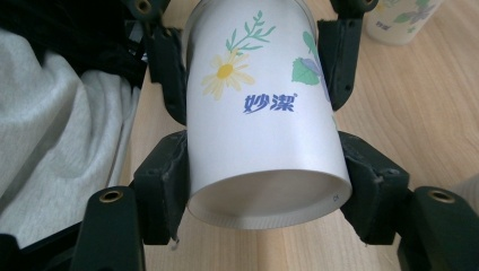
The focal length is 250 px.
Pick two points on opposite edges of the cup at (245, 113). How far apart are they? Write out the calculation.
Real span: about 4.9 cm
Opposite edges: (186, 116), (333, 111)
Apparent span = sqrt((333 - 186)^2 + (116 - 111)^2) = 147 px
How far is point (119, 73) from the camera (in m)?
0.296
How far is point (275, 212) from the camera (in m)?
0.091
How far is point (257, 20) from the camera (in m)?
0.081
